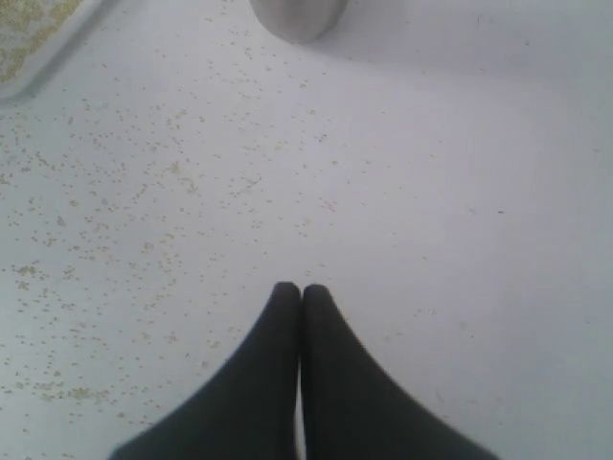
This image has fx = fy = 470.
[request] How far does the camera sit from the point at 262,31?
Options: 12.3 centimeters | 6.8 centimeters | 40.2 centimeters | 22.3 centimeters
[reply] 40.2 centimeters
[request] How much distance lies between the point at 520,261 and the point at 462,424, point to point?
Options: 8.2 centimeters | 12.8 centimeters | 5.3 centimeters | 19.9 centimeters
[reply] 12.8 centimeters
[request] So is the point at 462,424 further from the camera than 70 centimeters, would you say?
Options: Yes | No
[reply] No
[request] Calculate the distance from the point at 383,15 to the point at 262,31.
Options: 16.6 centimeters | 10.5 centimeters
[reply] 10.5 centimeters
